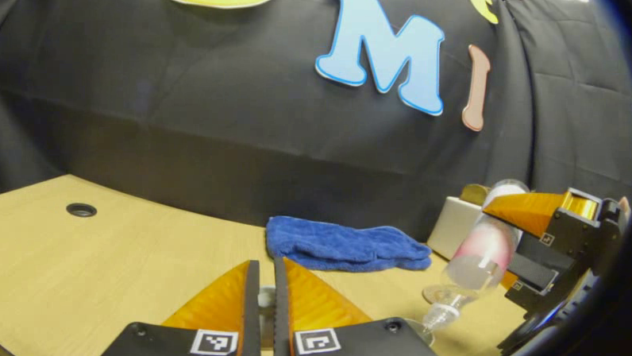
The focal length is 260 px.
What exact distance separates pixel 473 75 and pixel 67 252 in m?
1.06

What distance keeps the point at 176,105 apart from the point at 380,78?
1.536ft

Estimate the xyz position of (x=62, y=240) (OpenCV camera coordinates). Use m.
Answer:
(-0.324, 0.113, 0.201)

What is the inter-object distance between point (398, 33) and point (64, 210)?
2.832 ft

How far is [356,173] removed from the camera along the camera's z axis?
0.58 meters

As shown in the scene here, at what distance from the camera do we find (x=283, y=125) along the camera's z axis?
0.51 meters

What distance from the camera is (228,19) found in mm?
424

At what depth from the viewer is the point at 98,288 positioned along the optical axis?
171 millimetres

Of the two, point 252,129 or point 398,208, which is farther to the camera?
point 398,208

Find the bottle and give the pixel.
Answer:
[473, 262]

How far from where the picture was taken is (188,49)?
1.362ft

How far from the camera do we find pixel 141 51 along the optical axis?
0.38 meters

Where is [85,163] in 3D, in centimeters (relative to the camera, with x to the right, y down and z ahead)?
(-52.4, -2.2, 40.6)

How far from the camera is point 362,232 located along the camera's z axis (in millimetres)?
600

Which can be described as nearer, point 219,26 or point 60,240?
point 60,240

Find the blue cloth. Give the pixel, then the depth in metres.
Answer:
(347, 245), 0.489 metres

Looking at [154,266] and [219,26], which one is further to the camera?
[219,26]

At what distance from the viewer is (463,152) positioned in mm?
679

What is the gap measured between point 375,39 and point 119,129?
25.55 inches
